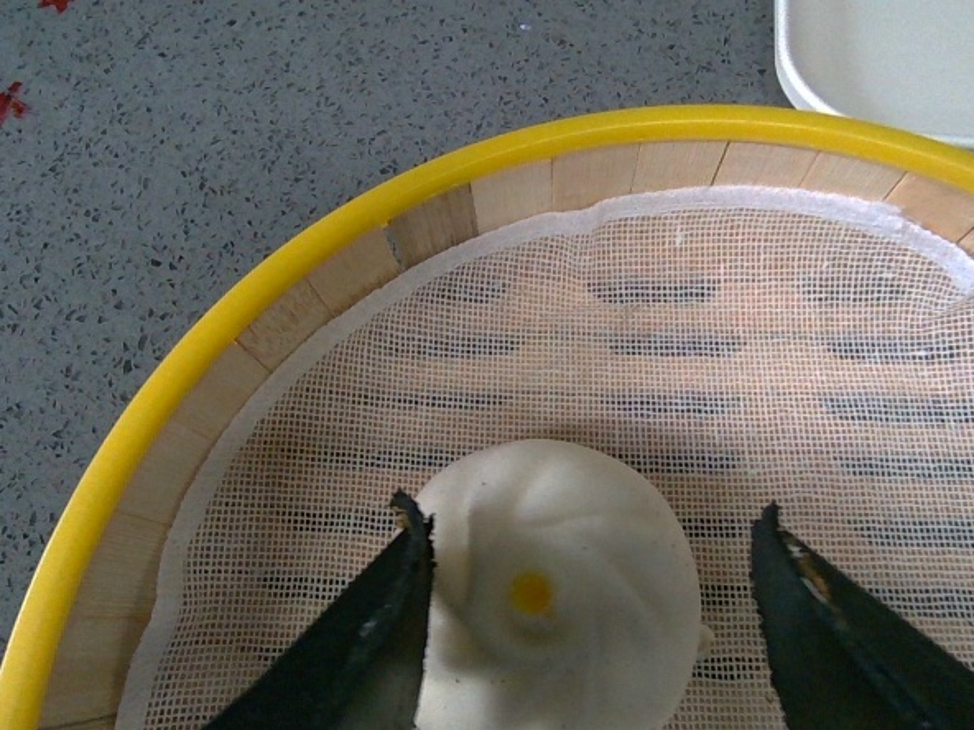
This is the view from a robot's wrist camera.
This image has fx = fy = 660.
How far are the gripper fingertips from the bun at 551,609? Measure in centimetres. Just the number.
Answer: 1.1
